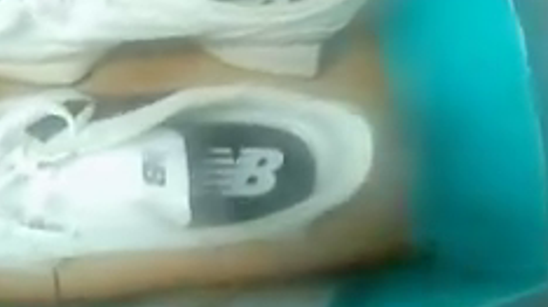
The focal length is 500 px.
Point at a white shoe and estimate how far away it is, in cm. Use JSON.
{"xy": [50, 176], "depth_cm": 23.8}
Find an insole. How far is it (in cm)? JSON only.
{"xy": [251, 169], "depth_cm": 29.1}
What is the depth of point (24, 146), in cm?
24.1
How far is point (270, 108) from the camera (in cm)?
26.9
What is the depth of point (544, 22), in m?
0.389
